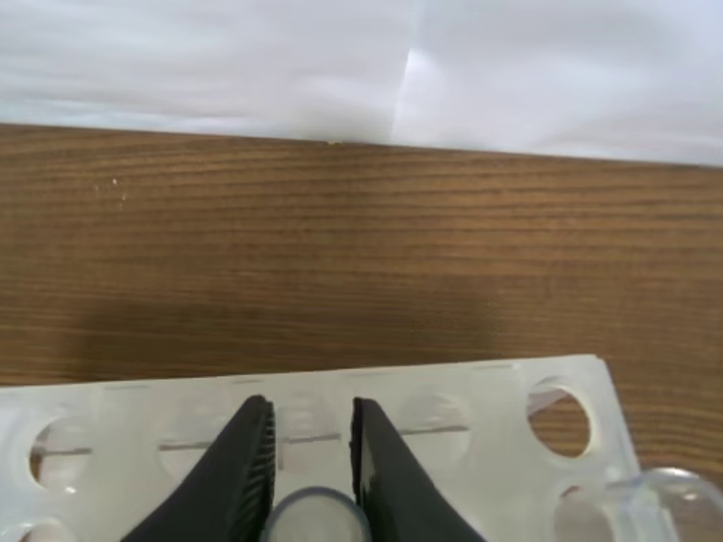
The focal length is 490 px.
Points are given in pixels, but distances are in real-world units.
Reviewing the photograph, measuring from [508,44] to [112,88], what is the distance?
196 mm

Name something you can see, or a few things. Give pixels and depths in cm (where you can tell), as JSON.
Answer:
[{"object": "rack", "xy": [11, 437], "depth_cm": 10.6}, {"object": "clear test tube", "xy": [312, 517]}]

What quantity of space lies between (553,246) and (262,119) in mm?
164

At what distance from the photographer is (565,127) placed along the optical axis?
0.263m

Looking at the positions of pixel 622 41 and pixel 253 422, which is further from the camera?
pixel 622 41

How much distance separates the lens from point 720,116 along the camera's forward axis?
0.256 m

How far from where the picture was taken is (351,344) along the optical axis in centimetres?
22.1

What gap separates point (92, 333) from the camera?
0.213 meters

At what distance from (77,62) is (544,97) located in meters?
0.231

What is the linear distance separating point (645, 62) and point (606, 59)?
0.017 m

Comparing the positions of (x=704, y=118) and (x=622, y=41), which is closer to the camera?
(x=622, y=41)

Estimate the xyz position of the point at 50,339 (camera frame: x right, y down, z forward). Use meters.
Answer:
(-0.142, 0.031, 0.211)

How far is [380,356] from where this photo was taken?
22.0cm

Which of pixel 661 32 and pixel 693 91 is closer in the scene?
pixel 661 32

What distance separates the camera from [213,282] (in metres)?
0.229

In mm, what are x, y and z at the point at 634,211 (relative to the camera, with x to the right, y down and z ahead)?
(140, -31, 268)

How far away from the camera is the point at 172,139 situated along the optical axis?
10.58 inches

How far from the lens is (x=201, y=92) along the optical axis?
24.8cm
